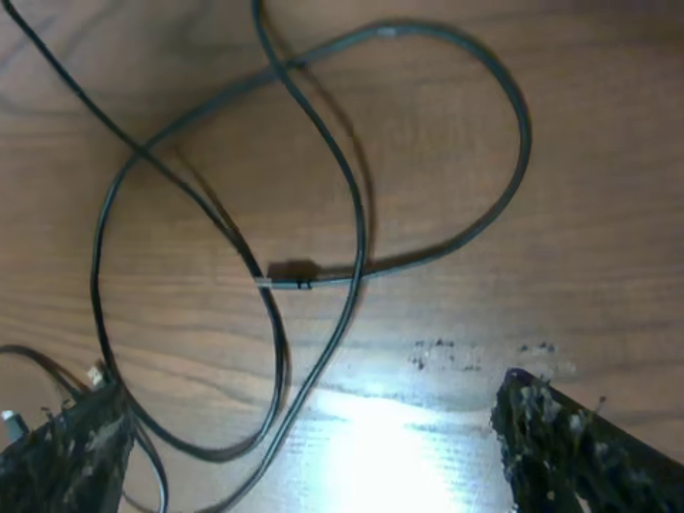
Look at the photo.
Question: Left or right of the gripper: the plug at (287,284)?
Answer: left

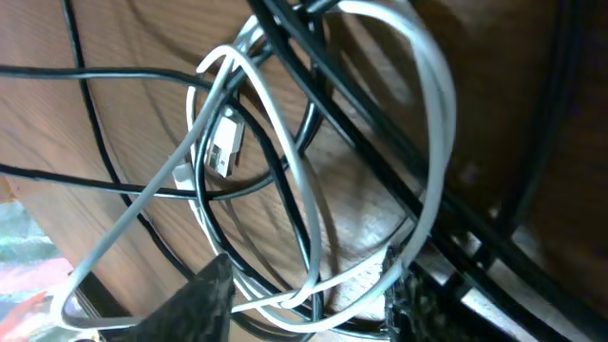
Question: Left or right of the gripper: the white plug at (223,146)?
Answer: left

